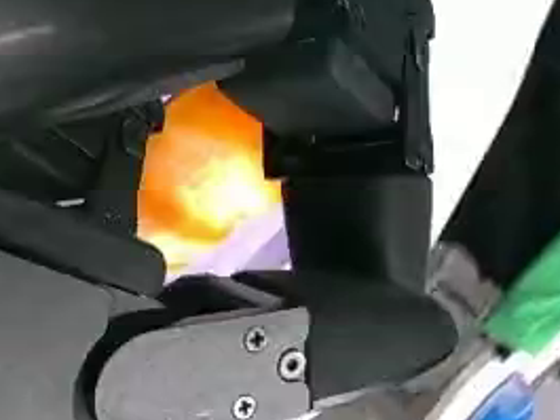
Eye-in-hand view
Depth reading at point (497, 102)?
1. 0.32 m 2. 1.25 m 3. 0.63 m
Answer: 3
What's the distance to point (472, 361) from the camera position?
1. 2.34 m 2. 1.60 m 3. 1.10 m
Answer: 3
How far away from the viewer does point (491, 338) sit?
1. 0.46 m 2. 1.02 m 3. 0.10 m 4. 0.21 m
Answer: 2
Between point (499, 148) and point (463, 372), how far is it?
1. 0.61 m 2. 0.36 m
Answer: 2
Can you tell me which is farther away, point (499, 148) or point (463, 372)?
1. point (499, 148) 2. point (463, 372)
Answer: 2
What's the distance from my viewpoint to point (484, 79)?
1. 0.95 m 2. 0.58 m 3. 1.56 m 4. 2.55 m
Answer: 2
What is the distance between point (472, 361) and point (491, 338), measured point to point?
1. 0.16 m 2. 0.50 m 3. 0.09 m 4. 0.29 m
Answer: 3
